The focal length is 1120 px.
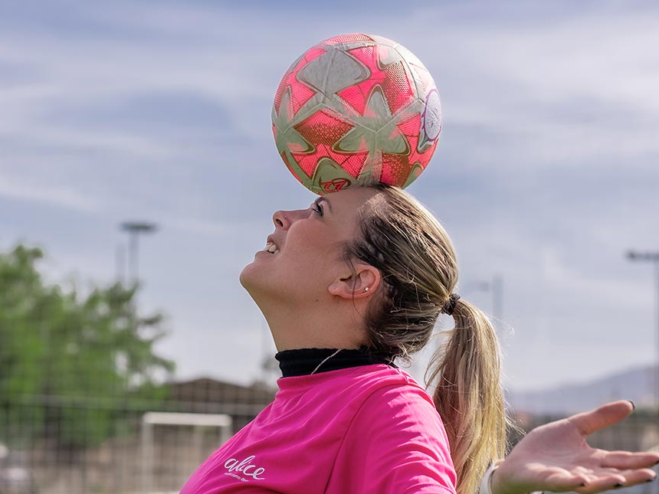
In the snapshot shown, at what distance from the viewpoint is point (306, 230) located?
202 centimetres

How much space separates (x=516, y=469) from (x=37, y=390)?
21.0m

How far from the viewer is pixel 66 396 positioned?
21.1 metres

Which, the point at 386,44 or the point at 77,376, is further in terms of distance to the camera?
the point at 77,376

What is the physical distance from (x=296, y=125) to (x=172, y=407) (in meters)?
17.1

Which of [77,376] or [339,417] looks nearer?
[339,417]

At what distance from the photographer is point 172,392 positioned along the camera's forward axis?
18304 mm

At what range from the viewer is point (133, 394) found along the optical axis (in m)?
19.7

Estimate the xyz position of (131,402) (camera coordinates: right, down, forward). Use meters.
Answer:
(-3.39, 2.66, 19.27)

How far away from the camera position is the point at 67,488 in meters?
22.2

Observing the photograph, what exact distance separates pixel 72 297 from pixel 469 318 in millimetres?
23796

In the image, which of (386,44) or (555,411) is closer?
(386,44)

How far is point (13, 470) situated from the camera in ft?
76.0

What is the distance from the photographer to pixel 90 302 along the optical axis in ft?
82.2

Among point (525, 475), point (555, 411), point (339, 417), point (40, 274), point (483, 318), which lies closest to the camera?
point (525, 475)

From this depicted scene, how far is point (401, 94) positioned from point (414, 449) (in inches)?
40.2

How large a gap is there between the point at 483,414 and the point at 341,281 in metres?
0.36

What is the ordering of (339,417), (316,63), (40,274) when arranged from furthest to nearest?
(40,274) > (316,63) > (339,417)

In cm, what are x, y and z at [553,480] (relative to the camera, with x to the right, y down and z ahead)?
(26, 27, 130)

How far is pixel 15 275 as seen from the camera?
2441 cm

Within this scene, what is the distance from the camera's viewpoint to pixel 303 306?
79.2 inches

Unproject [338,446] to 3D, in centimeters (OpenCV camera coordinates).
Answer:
(1, 31, 175)

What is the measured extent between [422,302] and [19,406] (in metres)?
20.0
